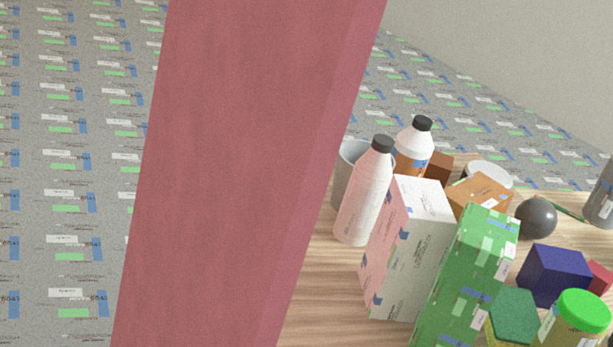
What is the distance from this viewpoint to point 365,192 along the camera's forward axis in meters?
1.100

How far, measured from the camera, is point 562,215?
1.372 m

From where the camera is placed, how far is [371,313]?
1.024 m

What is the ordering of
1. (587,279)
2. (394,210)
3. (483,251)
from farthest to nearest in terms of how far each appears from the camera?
(587,279)
(394,210)
(483,251)

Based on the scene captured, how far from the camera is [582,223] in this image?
1368mm

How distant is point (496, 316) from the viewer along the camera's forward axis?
1.055 m

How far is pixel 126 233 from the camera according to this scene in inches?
99.28

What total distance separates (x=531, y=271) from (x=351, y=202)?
0.893 ft

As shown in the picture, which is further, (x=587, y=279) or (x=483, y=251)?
(x=587, y=279)

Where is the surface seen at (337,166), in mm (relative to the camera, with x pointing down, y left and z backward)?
(-11, -45, -1180)

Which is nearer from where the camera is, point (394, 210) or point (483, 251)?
point (483, 251)

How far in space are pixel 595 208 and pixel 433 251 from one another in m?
0.507

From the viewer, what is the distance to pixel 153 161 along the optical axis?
1.094 meters

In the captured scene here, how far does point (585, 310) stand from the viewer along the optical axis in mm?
921

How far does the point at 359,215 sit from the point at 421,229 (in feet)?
0.579

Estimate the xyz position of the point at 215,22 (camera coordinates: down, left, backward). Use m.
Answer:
(-0.153, 0.093, -0.822)

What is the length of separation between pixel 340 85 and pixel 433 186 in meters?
0.508

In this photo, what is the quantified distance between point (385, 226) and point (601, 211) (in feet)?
1.696

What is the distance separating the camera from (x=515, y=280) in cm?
117.8

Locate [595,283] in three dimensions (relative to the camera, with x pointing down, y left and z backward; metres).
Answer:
(0.162, -0.427, -1.194)

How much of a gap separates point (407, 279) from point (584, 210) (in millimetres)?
525

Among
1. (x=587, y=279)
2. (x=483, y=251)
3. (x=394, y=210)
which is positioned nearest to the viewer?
(x=483, y=251)
